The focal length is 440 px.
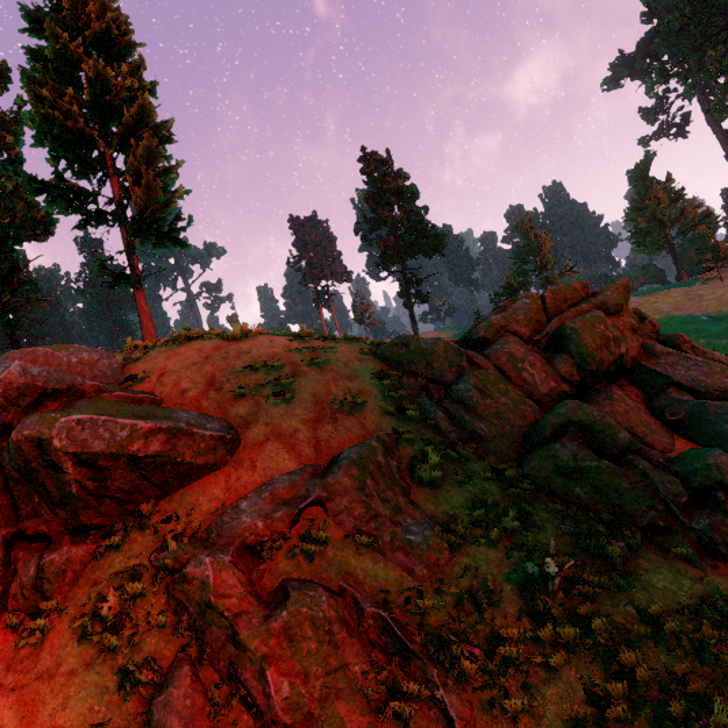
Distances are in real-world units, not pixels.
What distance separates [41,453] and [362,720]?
18.0ft

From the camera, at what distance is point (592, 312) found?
498 inches

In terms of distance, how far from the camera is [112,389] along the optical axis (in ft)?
28.5

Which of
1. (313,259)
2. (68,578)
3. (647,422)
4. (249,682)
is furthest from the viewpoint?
(313,259)

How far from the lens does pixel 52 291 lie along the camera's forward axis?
254 feet

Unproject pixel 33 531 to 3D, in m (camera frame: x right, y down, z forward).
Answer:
(-5.01, 2.54, 6.31)

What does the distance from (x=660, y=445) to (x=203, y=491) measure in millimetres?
10462

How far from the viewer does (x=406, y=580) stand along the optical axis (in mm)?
6562

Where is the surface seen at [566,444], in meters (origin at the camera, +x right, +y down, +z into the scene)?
(4.02, 1.61, 8.84)

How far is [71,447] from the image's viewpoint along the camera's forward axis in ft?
19.7

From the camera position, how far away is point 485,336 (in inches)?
484

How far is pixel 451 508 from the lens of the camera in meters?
7.79

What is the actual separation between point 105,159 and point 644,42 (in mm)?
89342

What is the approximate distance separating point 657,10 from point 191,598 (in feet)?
311

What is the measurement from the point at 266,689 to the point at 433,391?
7164 mm

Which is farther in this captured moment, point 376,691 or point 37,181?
point 37,181

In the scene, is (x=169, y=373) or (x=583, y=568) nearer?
(x=583, y=568)

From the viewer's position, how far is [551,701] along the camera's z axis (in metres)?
5.37

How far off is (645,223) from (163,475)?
64.9 metres

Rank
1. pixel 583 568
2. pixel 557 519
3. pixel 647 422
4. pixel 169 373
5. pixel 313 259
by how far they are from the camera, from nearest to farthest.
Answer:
pixel 583 568 < pixel 557 519 < pixel 169 373 < pixel 647 422 < pixel 313 259

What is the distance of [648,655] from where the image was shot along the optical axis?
5.96 metres

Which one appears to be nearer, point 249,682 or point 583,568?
point 249,682

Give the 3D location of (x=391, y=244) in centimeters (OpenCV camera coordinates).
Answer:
(252, -1141, 4211)
